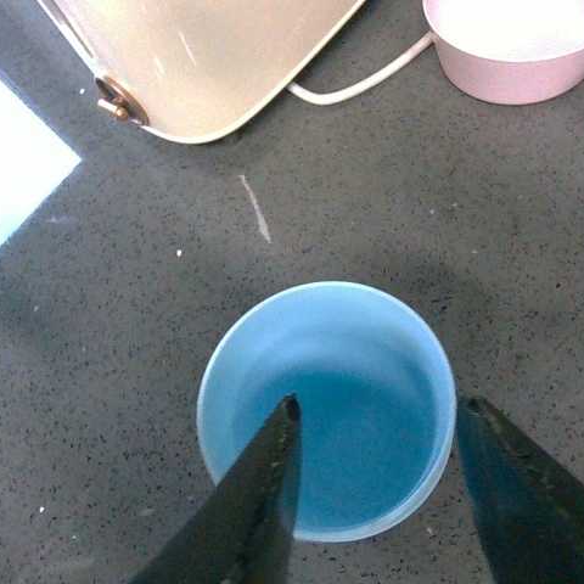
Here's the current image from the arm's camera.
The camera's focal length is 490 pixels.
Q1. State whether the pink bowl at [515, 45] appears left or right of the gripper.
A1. I'm going with right.

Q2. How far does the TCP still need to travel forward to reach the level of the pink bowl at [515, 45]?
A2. I'd say 271 mm.

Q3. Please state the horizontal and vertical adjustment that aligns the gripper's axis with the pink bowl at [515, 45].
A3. It's 114 mm right and 56 mm up in the gripper's frame.

